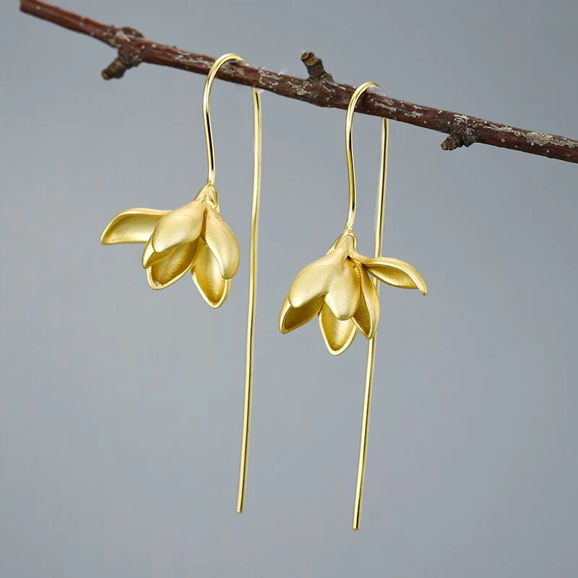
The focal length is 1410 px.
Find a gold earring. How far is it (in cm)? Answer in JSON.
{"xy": [201, 248], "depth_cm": 16.5}
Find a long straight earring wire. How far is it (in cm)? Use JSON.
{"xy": [253, 252], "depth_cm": 16.9}
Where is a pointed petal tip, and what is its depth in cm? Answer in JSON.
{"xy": [222, 243], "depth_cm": 15.5}
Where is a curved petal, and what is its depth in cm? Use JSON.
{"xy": [367, 305], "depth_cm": 15.5}
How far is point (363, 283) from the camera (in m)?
0.155
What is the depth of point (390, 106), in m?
0.156
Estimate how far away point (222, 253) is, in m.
0.155
